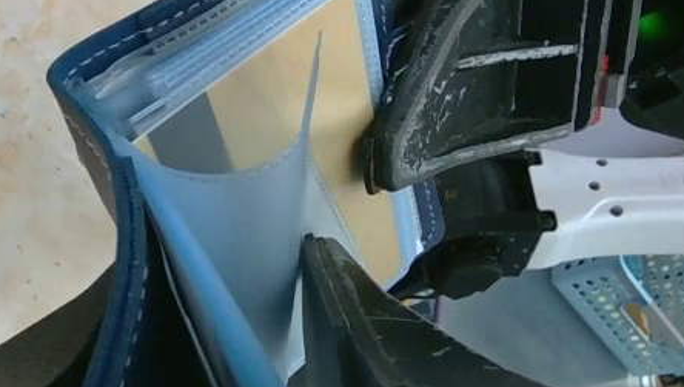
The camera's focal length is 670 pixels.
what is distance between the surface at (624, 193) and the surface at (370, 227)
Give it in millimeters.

318 mm

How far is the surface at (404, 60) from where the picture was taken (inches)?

6.1 in

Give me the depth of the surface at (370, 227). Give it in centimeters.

17.0 cm

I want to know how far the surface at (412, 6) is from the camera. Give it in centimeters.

16.3 cm

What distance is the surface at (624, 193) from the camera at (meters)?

0.441 m

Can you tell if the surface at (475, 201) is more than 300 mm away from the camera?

yes

